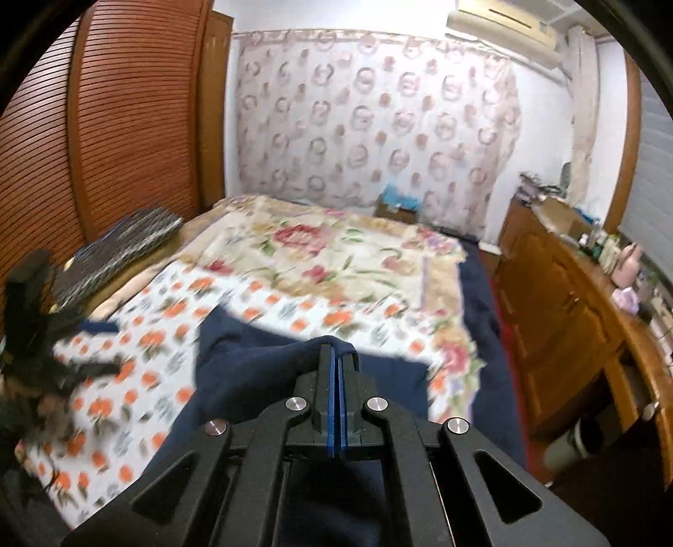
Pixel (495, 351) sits 70.3 centimetres from the camera.
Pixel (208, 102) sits 105.4 centimetres from the camera.
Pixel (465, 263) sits 116.4 centimetres from the camera.
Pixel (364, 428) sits 7.4 centimetres from the camera.
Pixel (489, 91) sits 131.9 centimetres from the camera.
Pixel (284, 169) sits 214.0 centimetres from the camera.
